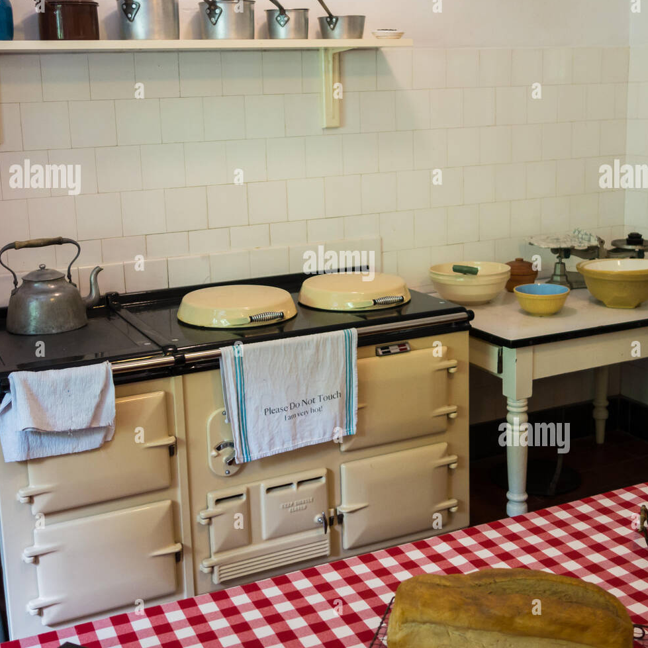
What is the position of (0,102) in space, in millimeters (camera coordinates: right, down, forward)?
(-1003, -687, 2836)

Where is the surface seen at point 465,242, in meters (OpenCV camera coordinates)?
(0.58, -0.33, 3.70)

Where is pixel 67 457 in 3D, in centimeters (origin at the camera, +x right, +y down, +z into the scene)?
(-67, 35, 243)

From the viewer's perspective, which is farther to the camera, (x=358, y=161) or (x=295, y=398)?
(x=358, y=161)

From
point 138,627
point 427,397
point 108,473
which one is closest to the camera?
point 138,627

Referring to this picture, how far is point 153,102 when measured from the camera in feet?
10.0

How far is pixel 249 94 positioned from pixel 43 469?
4.90 feet

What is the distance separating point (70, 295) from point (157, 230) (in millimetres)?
494

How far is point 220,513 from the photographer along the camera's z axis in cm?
268

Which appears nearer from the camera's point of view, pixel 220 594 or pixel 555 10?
pixel 220 594

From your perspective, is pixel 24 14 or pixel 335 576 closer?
pixel 335 576

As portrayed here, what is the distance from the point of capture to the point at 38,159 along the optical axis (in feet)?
9.61

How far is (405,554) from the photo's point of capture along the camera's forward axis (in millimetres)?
1518

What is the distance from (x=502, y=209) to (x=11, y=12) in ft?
6.66

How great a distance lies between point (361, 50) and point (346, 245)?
0.72 m

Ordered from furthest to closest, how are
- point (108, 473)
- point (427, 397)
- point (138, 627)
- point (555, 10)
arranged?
point (555, 10)
point (427, 397)
point (108, 473)
point (138, 627)

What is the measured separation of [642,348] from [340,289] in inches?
45.4

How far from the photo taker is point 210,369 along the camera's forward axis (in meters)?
2.60

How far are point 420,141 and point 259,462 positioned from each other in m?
1.49

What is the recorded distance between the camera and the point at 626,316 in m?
3.26

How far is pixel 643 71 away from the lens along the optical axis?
153 inches

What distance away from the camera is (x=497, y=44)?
3619 mm

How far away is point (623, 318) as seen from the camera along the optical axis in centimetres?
322
